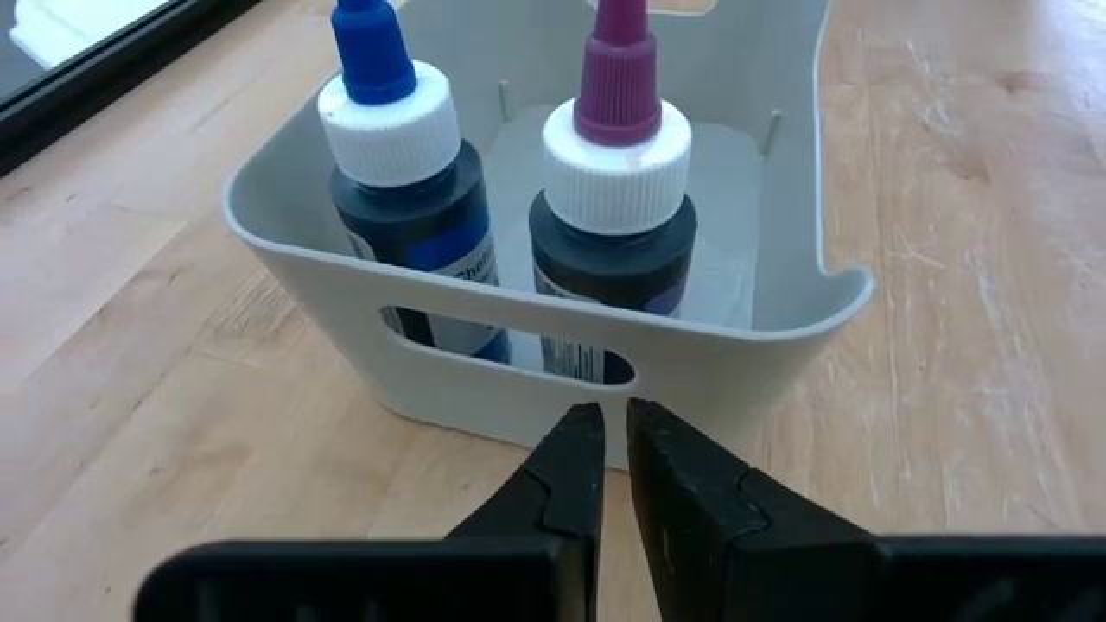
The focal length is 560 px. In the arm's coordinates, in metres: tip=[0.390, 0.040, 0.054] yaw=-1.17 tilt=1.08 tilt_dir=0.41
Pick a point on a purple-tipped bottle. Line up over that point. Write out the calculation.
Purple-tipped bottle: pixel (616, 190)
Going straight down, the gripper lands at: (595, 531)
Gap right in the image ~ 0.001 m
Gap up in the image ~ 0.025 m
Image right, in the arm's axes = (cos(yaw), sin(yaw)) = (cos(-1.17), sin(-1.17)) = (0.390, -0.921)
Image up, in the arm's axes = (-sin(yaw), cos(yaw)) = (0.921, 0.390)
Move = gap right * image right + gap up * image up = 0.001 * (0.390, -0.921) + 0.025 * (0.921, 0.390) = (0.023, 0.009) m
Target = tip + move = (0.390, 0.040) + (0.023, 0.009) = (0.413, 0.049) m
Length of the move = sqrt(0.023**2 + 0.009**2) = 0.025 m
Lined up already (within 0.02 m)? 0.025 >= 0.02, so no
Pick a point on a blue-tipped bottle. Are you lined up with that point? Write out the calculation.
Blue-tipped bottle: pixel (401, 173)
Going straight down, the gripper lands at: (595, 531)
Gap right in the image ~ -0.041 m
Gap up in the image ~ 0.039 m
Image right, in the arm's axes = (cos(yaw), sin(yaw)) = (cos(-1.17), sin(-1.17)) = (0.390, -0.921)
Image up, in the arm's axes = (-sin(yaw), cos(yaw)) = (0.921, 0.390)
Move = gap right * image right + gap up * image up = -0.041 * (0.390, -0.921) + 0.039 * (0.921, 0.390) = (0.020, 0.053) m
Target = tip + move = (0.390, 0.040) + (0.020, 0.053) = (0.410, 0.093) m
Length of the move = sqrt(0.020**2 + 0.053**2) = 0.057 m
Lined up (within 0.02 m)? 0.057 >= 0.02, so no
